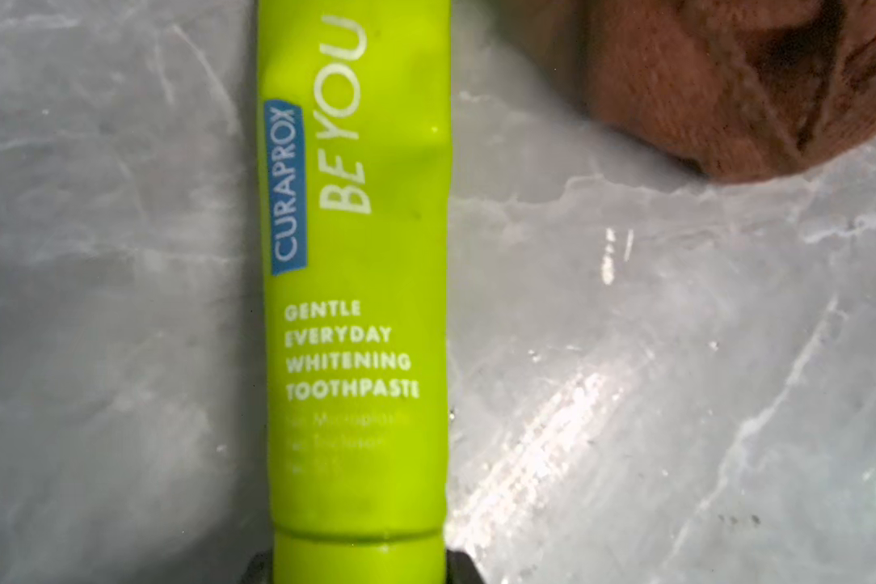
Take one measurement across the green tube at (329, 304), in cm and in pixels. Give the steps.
Physical size ≈ 3.3 cm
Opposite edges: (264, 304), (446, 304)
Size in the image = 446 - 264 = 182 px
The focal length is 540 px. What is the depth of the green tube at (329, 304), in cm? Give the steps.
Depth = focal length × physical size / size in the image = 540 × 3.3 / 182 = 9.8 cm
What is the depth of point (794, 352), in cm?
12.8
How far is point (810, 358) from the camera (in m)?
0.13
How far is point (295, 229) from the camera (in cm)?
9.5
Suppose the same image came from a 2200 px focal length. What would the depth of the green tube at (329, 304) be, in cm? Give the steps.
Depth = focal length × physical size / size in the image = 2200 × 3.3 / 182 = 39.9 cm
